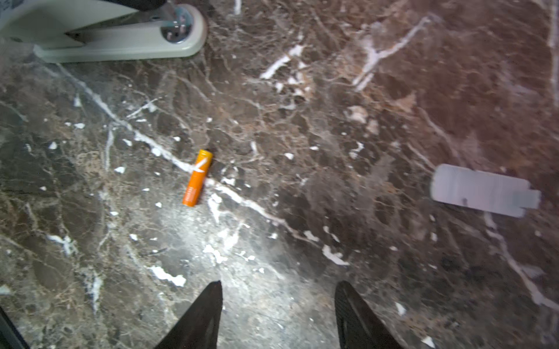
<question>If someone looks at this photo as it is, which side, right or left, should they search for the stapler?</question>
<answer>left</answer>
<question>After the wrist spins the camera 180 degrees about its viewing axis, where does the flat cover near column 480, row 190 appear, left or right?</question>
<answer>left</answer>
